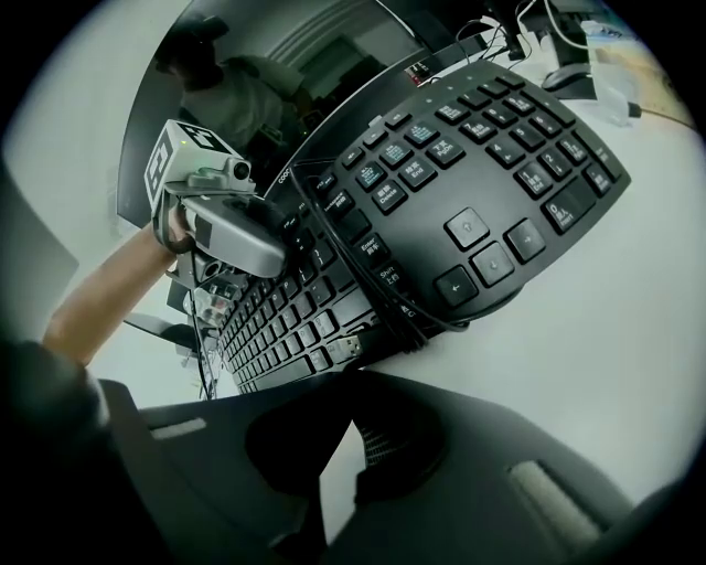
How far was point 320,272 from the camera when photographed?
0.118 metres

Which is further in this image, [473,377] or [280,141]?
[280,141]

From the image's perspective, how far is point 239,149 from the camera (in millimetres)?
193

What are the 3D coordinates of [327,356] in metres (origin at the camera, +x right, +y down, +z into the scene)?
(-0.019, 0.052, 0.116)

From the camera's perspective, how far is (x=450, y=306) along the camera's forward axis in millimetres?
80

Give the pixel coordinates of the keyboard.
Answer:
[463,167]

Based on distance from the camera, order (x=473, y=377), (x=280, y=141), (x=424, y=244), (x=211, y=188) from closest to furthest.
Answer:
(x=473, y=377), (x=424, y=244), (x=211, y=188), (x=280, y=141)

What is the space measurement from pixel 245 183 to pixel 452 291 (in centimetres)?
20.6

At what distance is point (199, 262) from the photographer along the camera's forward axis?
12.7 centimetres

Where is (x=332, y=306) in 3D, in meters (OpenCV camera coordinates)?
(-0.014, 0.014, 0.114)

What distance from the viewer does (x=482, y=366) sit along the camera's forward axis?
62mm

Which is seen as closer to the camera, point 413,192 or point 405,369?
point 413,192

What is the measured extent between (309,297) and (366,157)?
101 millimetres

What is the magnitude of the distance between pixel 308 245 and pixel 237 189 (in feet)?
0.364

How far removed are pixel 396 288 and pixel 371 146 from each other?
0.087 metres

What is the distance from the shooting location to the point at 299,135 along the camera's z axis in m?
0.201

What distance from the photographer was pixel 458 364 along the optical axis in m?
0.070

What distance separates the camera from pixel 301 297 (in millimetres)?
123
